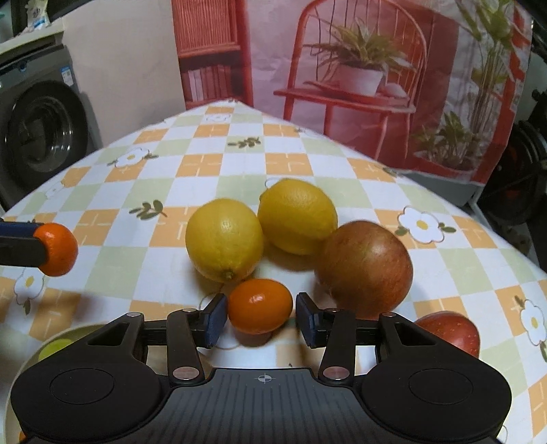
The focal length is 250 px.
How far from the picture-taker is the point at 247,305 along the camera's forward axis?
0.441 feet

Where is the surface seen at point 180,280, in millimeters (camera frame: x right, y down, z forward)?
(-65, 33, 195)

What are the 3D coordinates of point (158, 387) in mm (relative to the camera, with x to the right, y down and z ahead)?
(-23, 34, 48)

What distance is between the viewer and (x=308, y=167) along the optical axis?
0.30 metres

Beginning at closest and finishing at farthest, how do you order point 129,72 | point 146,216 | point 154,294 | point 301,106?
point 154,294, point 146,216, point 301,106, point 129,72

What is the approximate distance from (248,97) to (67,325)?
28.16 inches

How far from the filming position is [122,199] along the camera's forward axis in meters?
0.27

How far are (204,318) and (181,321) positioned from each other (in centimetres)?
1.6

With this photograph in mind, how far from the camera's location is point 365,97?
0.64 m

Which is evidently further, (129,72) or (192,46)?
(129,72)

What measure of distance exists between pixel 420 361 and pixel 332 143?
0.36 meters

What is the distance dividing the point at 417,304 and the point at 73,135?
1300 millimetres

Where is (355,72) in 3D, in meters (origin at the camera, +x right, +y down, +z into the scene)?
(0.270, -0.483, 0.589)

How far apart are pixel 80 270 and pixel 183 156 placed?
0.20 metres

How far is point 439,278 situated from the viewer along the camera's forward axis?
187mm

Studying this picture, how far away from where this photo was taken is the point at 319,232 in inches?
7.05

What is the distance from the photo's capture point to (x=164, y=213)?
0.25 meters

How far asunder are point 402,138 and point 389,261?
801mm

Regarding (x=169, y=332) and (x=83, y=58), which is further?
(x=83, y=58)

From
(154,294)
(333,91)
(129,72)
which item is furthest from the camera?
(129,72)

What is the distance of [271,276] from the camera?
196 mm

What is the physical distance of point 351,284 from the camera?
5.62 inches

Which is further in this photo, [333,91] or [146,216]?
[333,91]
